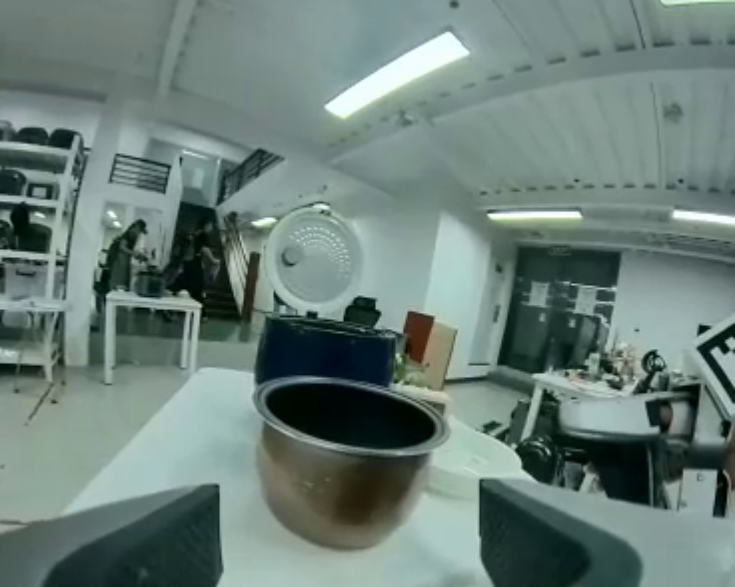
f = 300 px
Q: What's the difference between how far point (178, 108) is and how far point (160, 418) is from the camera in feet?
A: 7.1
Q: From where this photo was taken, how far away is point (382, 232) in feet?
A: 15.1
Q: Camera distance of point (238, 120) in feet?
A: 9.9
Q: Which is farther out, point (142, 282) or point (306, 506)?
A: point (142, 282)
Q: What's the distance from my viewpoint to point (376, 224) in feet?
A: 15.5
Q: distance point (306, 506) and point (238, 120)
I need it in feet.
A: 12.3
